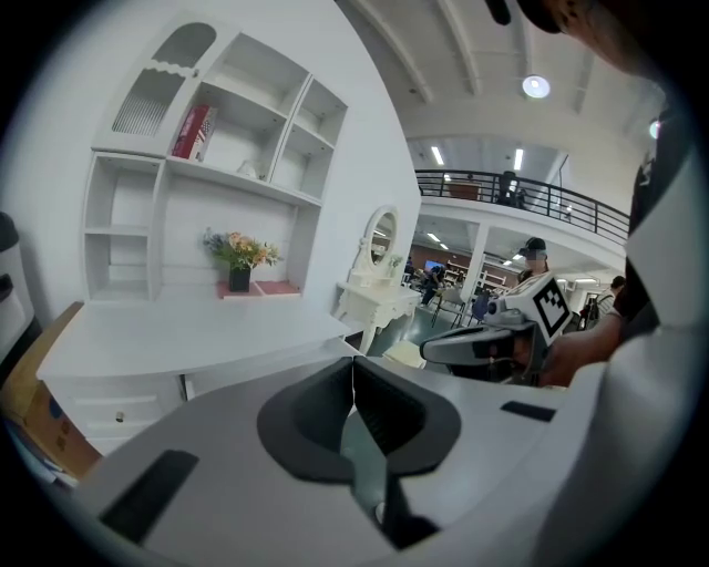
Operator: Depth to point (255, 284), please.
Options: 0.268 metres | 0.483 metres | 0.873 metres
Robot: 0.873 metres
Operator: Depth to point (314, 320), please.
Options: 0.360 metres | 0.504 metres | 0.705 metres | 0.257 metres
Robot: 0.705 metres
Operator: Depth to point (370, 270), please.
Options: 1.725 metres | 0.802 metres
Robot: 1.725 metres
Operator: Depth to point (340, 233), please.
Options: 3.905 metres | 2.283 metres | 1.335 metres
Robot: 1.335 metres
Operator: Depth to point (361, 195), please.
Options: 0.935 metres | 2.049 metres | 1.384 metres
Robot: 1.384 metres
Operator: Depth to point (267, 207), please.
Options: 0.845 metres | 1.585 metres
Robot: 0.845 metres
